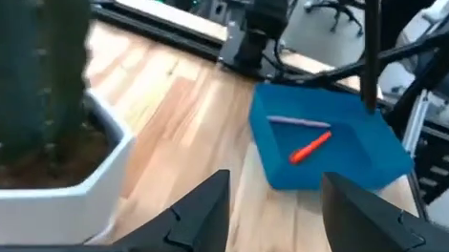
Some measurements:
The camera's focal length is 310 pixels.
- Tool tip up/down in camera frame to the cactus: Up.
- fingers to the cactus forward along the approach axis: 7.3 centimetres.
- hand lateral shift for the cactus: Left 13.0 centimetres.
